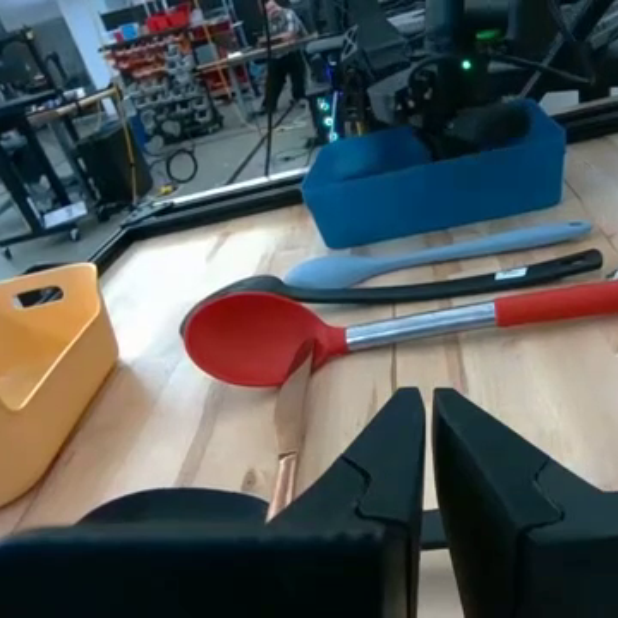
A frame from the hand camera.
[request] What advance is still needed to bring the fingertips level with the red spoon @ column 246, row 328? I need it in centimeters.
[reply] 25.9
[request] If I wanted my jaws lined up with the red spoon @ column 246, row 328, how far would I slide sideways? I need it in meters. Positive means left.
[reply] 0.100
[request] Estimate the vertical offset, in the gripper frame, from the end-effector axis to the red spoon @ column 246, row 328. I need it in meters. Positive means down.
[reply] 0.085
